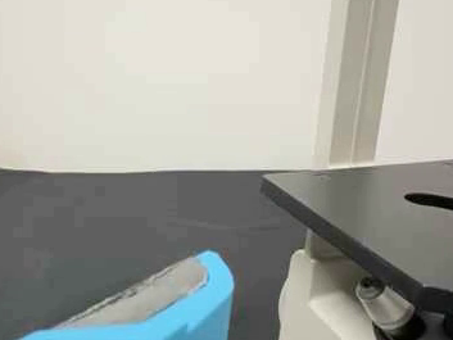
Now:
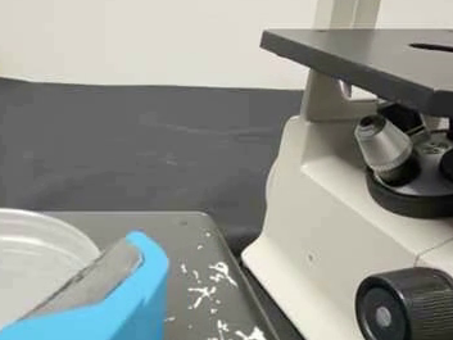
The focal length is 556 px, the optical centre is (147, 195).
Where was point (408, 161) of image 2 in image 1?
[411, 320]
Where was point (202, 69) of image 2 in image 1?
[213, 155]
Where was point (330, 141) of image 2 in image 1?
[336, 278]
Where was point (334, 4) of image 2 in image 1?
[331, 141]
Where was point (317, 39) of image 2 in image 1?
[315, 191]
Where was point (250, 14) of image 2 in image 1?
[258, 102]
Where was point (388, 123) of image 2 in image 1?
[387, 288]
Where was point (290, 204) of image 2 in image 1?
[301, 338]
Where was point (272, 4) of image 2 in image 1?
[279, 91]
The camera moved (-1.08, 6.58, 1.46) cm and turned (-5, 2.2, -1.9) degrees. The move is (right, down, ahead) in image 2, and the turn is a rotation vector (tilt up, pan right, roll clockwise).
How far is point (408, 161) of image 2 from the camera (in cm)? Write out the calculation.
Match in image 1: (411, 320)
Lens distortion: small
With the camera's turn undone = (411, 320) rotated by (5, -2.2, 1.9) degrees = (378, 276)
Shift in y = 276 - 161 = 115 px
Pixels from centre = 276 - 195 = 81 px
Depth = (focal length * move down - pixels from centre * move ahead) / shift = (556 * 6.58 - 81 * 1.46) / 115 = (3658.48 - 118.26) / 115 = 3540.22 / 115 = 30.8 cm
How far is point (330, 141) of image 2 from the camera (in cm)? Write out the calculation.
Match in image 1: (336, 278)
Lens distortion: small
With the camera's turn undone = (336, 278) rotated by (5, -2.2, 1.9) degrees = (309, 234)
Shift in y = 234 - 141 = 93 px
Pixels from centre = 234 - 195 = 39 px
Depth = (focal length * move down - pixels from centre * move ahead) / shift = (556 * 6.58 - 39 * 1.46) / 93 = (3658.48 - 56.94) / 93 = 3601.54 / 93 = 38.7 cm
